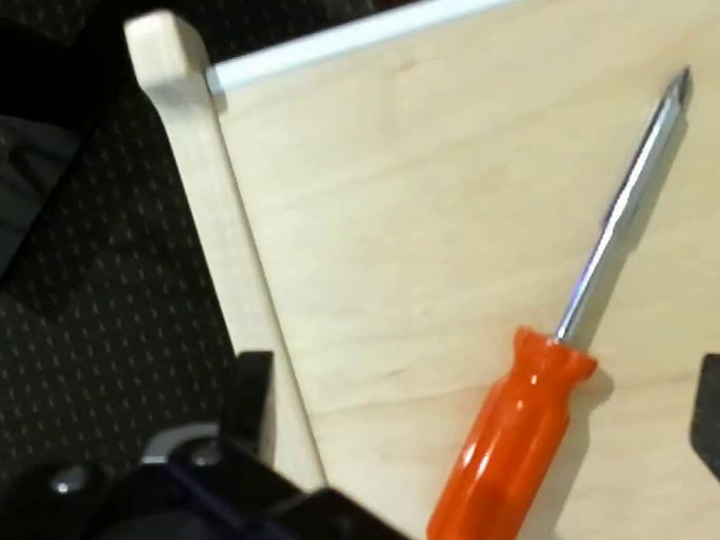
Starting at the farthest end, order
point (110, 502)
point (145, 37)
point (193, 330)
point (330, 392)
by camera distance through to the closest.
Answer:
point (193, 330)
point (330, 392)
point (145, 37)
point (110, 502)

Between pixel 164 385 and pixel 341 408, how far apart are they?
0.800 metres

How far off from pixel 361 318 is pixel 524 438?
7.2 cm

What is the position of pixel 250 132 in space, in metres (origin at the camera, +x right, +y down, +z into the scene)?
(-0.040, -0.050, 0.280)

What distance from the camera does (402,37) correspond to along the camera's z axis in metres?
0.273

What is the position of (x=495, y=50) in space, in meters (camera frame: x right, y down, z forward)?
(0.047, -0.076, 0.271)

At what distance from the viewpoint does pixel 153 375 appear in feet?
3.404

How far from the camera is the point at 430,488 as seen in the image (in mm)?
290

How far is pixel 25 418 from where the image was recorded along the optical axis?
1054mm

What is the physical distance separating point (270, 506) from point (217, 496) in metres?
0.011

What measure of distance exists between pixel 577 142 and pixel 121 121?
2.753 feet

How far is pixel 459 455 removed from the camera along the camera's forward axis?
27.8 cm

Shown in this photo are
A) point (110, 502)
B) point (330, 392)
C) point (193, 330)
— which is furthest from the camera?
point (193, 330)

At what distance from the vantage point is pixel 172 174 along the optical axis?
100.9 centimetres

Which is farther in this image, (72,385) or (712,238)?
(72,385)

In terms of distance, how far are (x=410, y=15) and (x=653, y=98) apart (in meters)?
0.089

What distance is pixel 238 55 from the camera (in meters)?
0.985

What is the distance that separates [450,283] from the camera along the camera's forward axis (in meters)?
0.281

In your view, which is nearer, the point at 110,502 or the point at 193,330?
the point at 110,502

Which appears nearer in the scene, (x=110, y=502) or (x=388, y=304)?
(x=110, y=502)

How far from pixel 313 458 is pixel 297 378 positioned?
31 millimetres

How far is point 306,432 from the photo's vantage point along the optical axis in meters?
0.289

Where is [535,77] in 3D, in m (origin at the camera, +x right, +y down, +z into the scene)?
(0.061, -0.067, 0.271)
